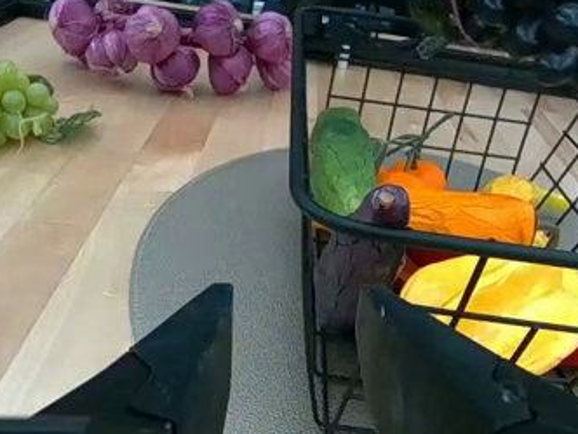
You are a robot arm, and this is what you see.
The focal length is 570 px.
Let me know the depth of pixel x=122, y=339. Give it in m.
roughly 0.288 m
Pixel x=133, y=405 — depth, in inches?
roughly 2.4 in
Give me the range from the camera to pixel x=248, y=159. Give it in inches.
roughly 18.5 in
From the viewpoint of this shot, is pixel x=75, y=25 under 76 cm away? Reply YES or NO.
YES
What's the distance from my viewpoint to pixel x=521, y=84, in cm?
roughly 69.5 cm
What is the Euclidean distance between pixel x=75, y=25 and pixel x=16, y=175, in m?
roughly 0.195 m
